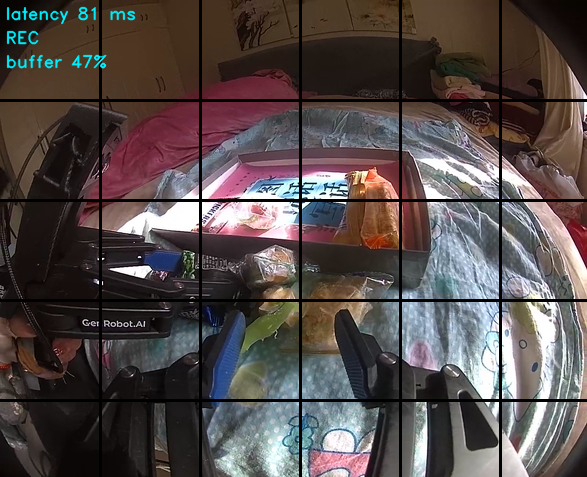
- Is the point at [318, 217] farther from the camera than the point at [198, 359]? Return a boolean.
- true
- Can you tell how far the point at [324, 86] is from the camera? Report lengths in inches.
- 61.1 inches
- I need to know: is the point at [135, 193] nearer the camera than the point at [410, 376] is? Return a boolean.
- false
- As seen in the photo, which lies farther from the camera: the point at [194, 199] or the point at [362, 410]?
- the point at [194, 199]
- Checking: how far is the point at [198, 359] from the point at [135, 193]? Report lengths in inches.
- 24.3 inches
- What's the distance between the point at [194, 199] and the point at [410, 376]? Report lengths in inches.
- 13.1 inches
